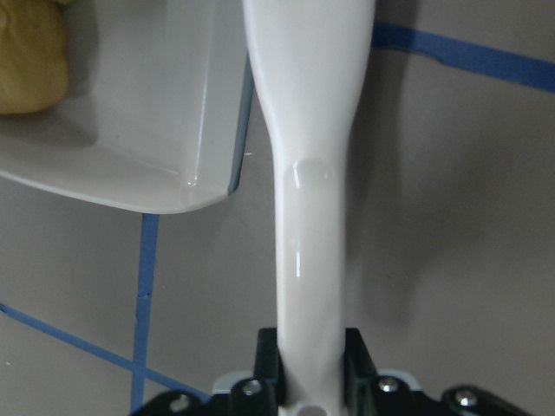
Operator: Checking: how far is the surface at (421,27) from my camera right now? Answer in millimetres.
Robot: The camera is 149 millimetres from the surface at (421,27).
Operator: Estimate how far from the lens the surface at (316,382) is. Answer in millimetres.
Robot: The depth is 128 millimetres.
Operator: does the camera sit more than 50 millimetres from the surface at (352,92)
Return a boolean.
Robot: true
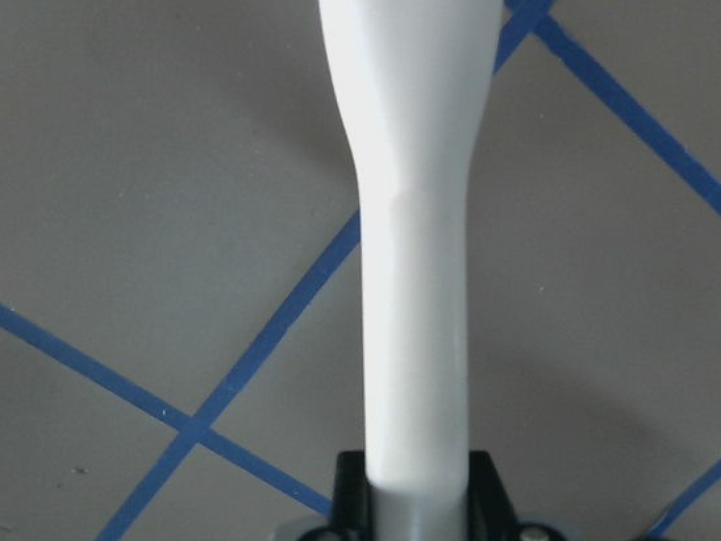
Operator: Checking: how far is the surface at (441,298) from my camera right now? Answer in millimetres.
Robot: The camera is 119 millimetres from the surface at (441,298).
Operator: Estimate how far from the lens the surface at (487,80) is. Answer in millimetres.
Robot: The depth is 122 millimetres.
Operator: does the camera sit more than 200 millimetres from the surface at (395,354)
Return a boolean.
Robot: false
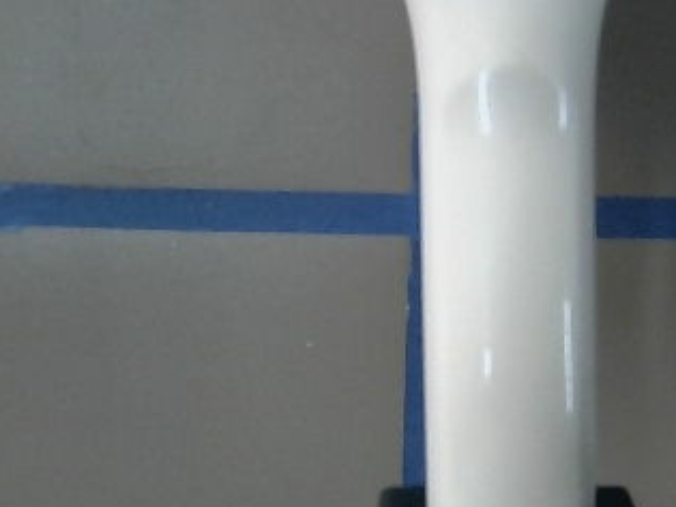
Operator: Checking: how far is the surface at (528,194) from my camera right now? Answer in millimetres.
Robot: The camera is 120 millimetres from the surface at (528,194).
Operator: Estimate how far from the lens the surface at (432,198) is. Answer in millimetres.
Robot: The depth is 126 millimetres.
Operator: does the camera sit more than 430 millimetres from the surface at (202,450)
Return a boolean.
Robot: false
